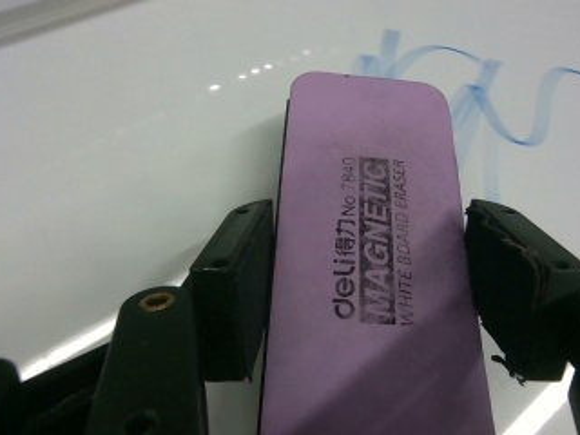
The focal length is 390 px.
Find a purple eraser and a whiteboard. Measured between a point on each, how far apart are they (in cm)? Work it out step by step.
Purple eraser: at (374, 370), depth ≈ 7.8 cm
Whiteboard: at (116, 113), depth ≈ 14.3 cm
Offset in the image plane ≈ 11.1 cm
Depth offset = 14.3 − 7.8 = 6.5 cm
Straight-line distance = √(offset in the image plane² + depth offset²) = √(11.1² + 6.5²) = 12.9 cm
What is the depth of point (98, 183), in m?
0.130
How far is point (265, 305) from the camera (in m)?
0.085
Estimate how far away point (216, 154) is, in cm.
14.0
